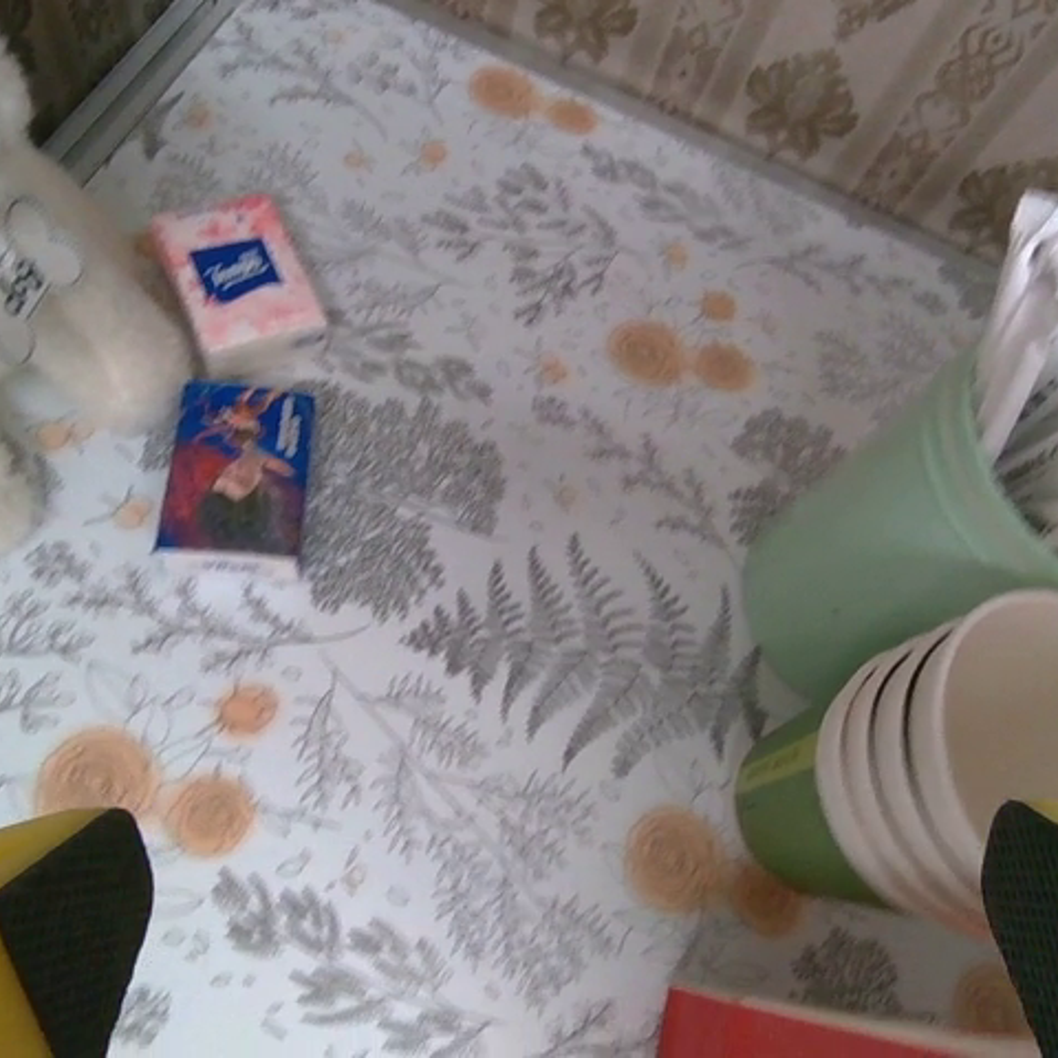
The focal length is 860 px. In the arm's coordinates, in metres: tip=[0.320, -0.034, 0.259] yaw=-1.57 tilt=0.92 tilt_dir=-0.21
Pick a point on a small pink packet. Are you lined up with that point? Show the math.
Small pink packet: at (228, 254)
Going straight down, the gripper lands at: (388, 906)
Error right in the image: about -0.087 m
Error up in the image: about 0.255 m
Image right, in the arm's axes = (cos(yaw), sin(yaw)) = (cos(-1.57), sin(-1.57)) = (0.001, -1.000)
Image up, in the arm's axes = (-sin(yaw), cos(yaw)) = (1.000, 0.001)
Move = error right * image right + error up * image up = -0.087 * (0.001, -1.000) + 0.255 * (1.000, 0.001) = (0.255, 0.087) m
Goal = tip + move = (0.320, -0.034) + (0.255, 0.087) = (0.575, 0.053) m
Distance to move = sqrt(0.255^2 + 0.087^2) = 0.269 m
Lined up (within 0.02 m)? 0.269 >= 0.02, so no
